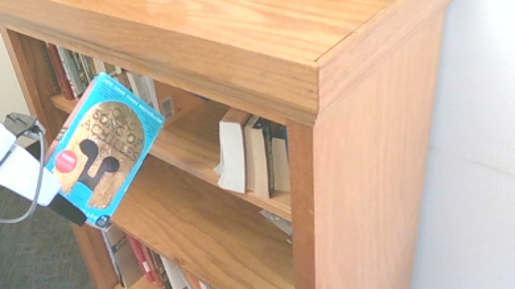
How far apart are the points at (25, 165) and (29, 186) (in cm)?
2.6
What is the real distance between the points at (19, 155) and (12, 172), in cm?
2.2
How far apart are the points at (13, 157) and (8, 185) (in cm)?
3.4
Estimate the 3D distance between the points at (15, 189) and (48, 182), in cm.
4.0
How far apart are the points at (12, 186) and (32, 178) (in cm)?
2.5
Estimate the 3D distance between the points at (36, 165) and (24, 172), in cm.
1.6
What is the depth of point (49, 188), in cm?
64.2
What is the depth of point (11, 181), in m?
0.618
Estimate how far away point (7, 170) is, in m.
0.619
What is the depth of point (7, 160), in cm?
62.5
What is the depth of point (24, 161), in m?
0.626
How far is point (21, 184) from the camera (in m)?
0.623
